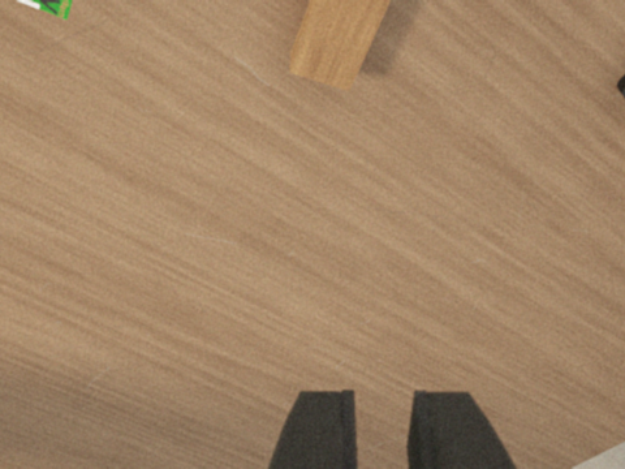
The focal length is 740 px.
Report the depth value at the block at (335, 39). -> Along the camera's viewing axis, the block at (335, 39) is 24.3 centimeters out.
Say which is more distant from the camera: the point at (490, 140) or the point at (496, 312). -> Between the point at (490, 140) and the point at (496, 312), the one lying at greater depth is the point at (496, 312).
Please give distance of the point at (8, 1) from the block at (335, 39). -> The straight-line distance between the point at (8, 1) and the block at (335, 39) is 11.0 centimeters.
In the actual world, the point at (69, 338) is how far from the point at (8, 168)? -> The point at (8, 168) lies at a distance from the point at (69, 338) of about 10.6 centimeters.
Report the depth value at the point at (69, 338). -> Along the camera's viewing axis, the point at (69, 338) is 36.9 centimeters out.
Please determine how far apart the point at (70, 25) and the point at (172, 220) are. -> The real-world distance between the point at (70, 25) and the point at (172, 220) is approximately 9.3 centimeters.
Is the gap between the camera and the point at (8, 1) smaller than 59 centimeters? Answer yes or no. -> Yes
